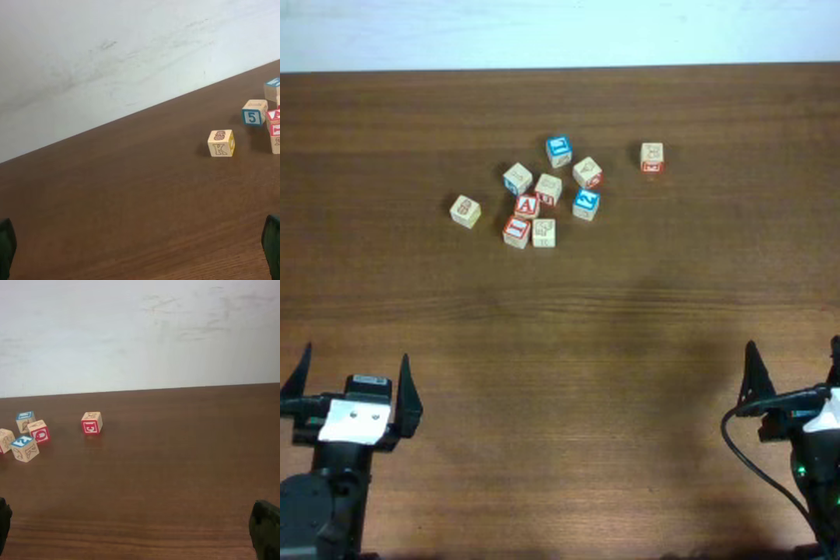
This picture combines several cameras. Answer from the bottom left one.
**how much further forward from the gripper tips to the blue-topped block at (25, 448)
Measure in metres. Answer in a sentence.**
Depth-wise, along the approach, the blue-topped block at (25, 448) lies in front of the fingers by 0.276 m.

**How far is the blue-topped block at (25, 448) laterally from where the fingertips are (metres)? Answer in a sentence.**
Measured left/right from the fingertips, the blue-topped block at (25, 448) sits 0.168 m left.

